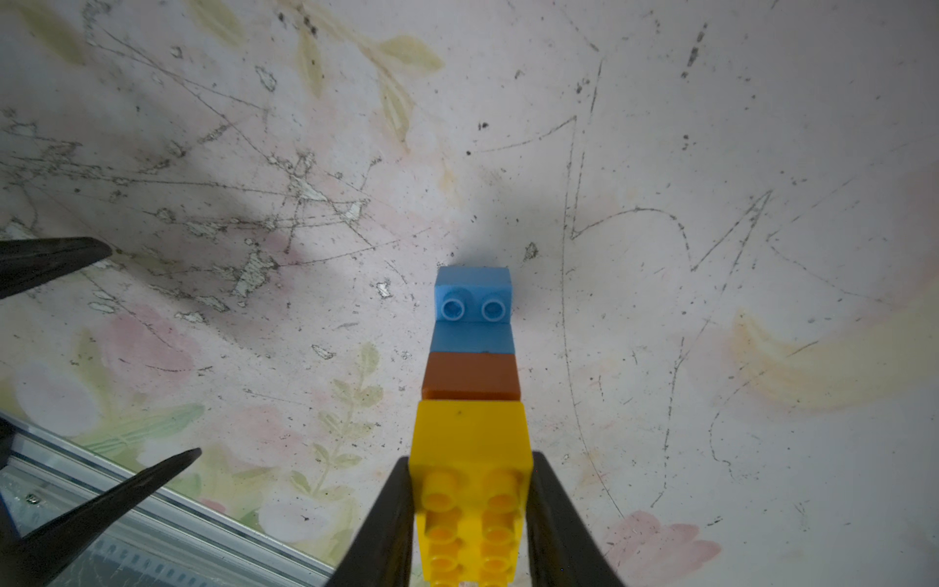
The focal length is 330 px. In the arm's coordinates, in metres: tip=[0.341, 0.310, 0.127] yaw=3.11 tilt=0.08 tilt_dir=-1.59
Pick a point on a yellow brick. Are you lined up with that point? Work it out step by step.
Yellow brick: pixel (471, 449)
Spot straight below the gripper: (467, 475)
Error right in the image ≈ 0.002 m
Error up in the image ≈ 0.013 m
Image right, in the arm's axes = (cos(yaw), sin(yaw)) = (cos(3.11), sin(3.11)) = (-1.000, 0.032)
Image up, in the arm's axes = (-sin(yaw), cos(yaw)) = (-0.032, -1.000)
Move = error right × image right + error up × image up = 0.002 × (-1.000, 0.032) + 0.013 × (-0.032, -1.000) = (-0.002, -0.013) m
Target = tip + move = (0.341, 0.310) + (-0.002, -0.013) = (0.339, 0.297) m
Length of the move = √((-0.002)² + (-0.013)²) = 0.013 m
Lined up (within 0.02 m)? 0.013 < 0.02, so yes
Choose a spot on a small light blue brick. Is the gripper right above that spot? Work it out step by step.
Small light blue brick: pixel (471, 290)
Spot straight below the gripper: (467, 475)
Error right in the image ≈ 0.002 m
Error up in the image ≈ 0.032 m
Image right, in the arm's axes = (cos(yaw), sin(yaw)) = (cos(3.11), sin(3.11)) = (-1.000, 0.032)
Image up, in the arm's axes = (-sin(yaw), cos(yaw)) = (-0.032, -1.000)
Move = error right × image right + error up × image up = 0.002 × (-1.000, 0.032) + 0.032 × (-0.032, -1.000) = (-0.003, -0.032) m
Target = tip + move = (0.341, 0.310) + (-0.003, -0.032) = (0.338, 0.278) m
Length of the move = √((-0.003)² + (-0.032)²) = 0.032 m
Lined up (within 0.02 m)? 0.032 ≥ 0.02, so no
